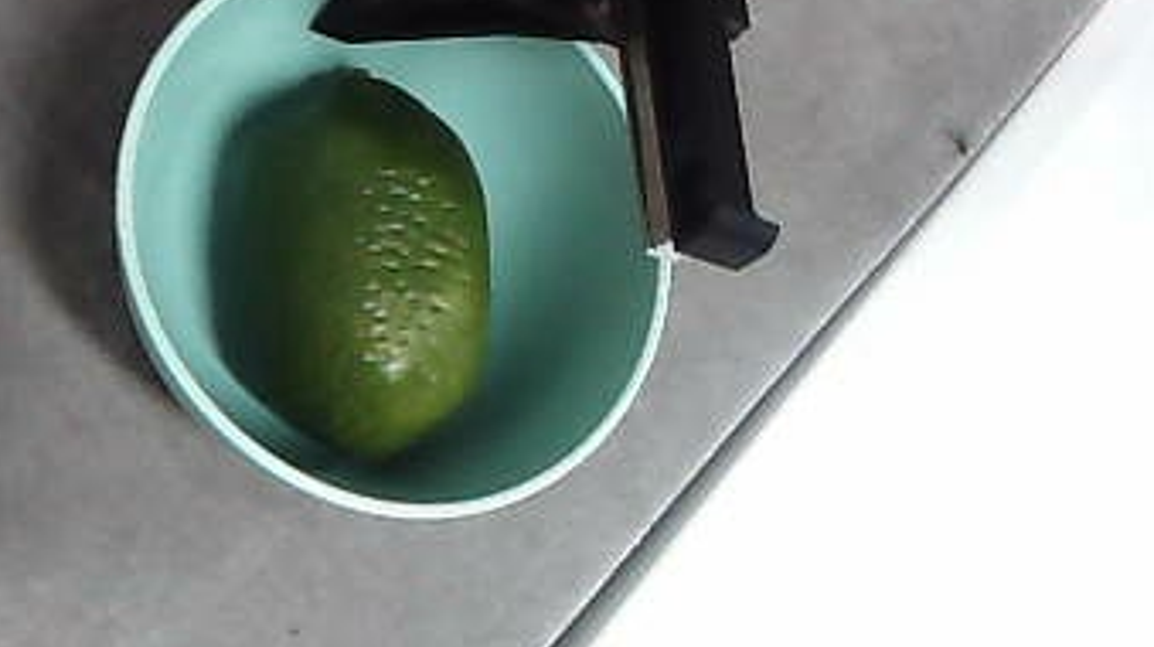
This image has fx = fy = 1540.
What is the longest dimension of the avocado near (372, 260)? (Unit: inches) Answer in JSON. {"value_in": 3.4}
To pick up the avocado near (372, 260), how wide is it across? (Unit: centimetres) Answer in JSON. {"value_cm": 5.3}
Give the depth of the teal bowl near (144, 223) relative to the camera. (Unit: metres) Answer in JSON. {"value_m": 0.316}
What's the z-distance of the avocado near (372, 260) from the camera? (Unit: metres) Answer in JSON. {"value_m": 0.317}
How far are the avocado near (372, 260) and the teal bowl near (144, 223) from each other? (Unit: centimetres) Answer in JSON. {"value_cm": 4.7}
